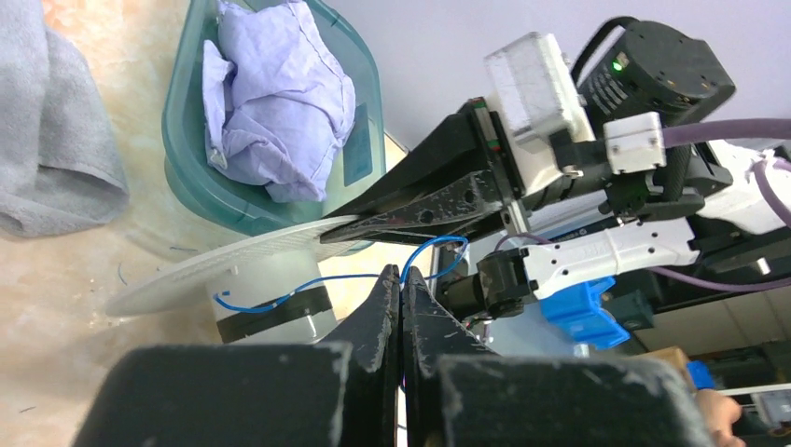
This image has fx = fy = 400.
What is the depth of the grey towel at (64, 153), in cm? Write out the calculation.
Real size ≈ 15.7 cm
Opposite edges: (64, 38), (64, 233)
Apparent size = 233 - 38 = 195 px
Distance from the camera = focal length * real size / apparent size = 400 * 15.7 / 195 = 32.2 cm
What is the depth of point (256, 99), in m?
0.428
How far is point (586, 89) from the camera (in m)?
0.229
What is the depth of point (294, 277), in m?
0.258
